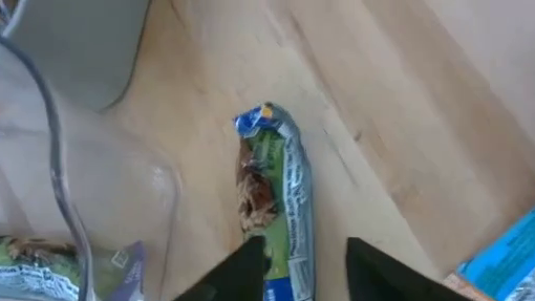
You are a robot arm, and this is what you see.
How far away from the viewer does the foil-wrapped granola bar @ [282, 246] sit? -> 6.1 inches
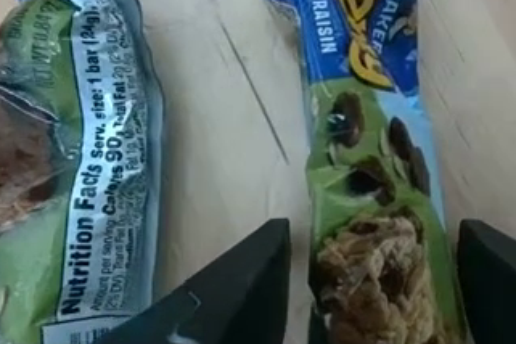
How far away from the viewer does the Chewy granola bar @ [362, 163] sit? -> 3.3 inches
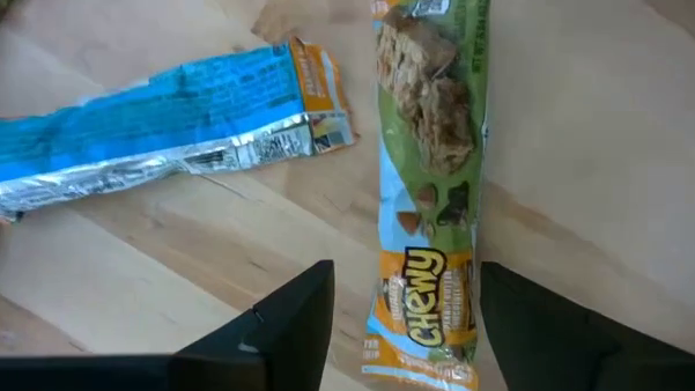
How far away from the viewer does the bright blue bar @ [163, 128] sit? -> 4.7 inches
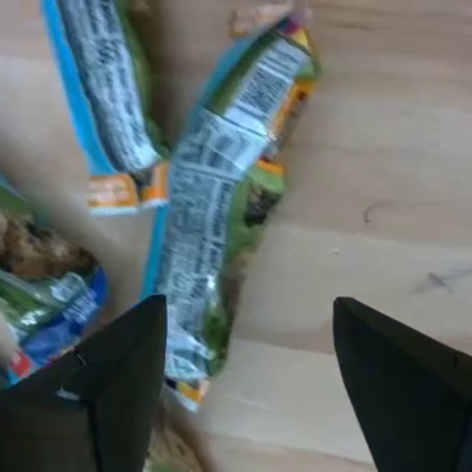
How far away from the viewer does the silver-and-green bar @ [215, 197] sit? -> 4.9 inches
